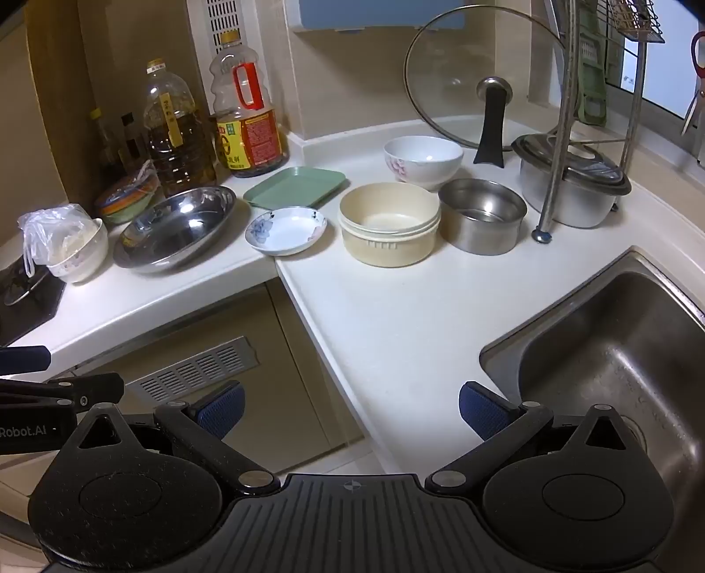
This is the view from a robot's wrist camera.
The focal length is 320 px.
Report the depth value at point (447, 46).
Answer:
approx. 489 mm
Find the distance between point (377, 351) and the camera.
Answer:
approx. 297 mm
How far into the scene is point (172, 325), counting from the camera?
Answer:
approx. 418 mm
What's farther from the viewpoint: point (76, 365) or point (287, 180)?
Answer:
point (287, 180)
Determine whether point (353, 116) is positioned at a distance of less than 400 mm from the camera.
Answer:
no
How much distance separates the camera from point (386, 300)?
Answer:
approx. 335 mm
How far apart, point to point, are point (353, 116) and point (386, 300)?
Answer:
approx. 398 mm
